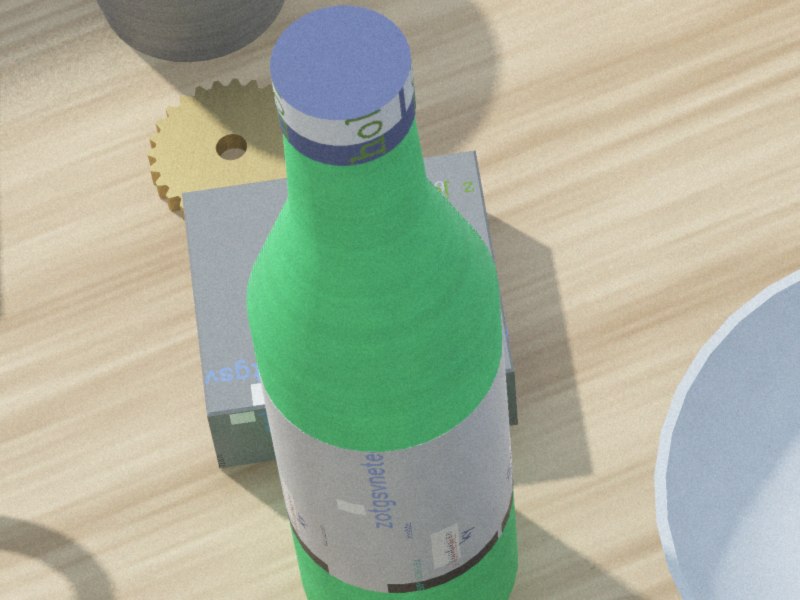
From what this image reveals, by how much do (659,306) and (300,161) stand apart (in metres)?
0.242

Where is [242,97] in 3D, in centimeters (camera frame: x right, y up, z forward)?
(-4.7, 6.0, 93.4)

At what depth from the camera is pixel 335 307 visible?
2.324ft

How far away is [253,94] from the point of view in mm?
934

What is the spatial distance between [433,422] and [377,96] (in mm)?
110

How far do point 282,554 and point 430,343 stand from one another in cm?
16.0

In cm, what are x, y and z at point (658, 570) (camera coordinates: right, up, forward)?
(7.0, -7.4, 85.1)

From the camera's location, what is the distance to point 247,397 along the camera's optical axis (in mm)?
852

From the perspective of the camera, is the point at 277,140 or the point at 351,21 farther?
the point at 277,140

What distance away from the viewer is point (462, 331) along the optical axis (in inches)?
28.49

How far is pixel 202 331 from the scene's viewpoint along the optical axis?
0.864 meters

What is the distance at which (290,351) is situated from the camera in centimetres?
72.4

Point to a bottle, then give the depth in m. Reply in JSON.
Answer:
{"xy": [378, 336], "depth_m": 0.712}

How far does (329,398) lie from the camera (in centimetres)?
72.6

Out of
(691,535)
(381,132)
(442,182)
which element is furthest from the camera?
(442,182)

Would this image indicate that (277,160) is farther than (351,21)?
Yes

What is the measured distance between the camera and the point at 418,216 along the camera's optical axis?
698 mm

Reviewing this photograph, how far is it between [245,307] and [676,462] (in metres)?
0.128
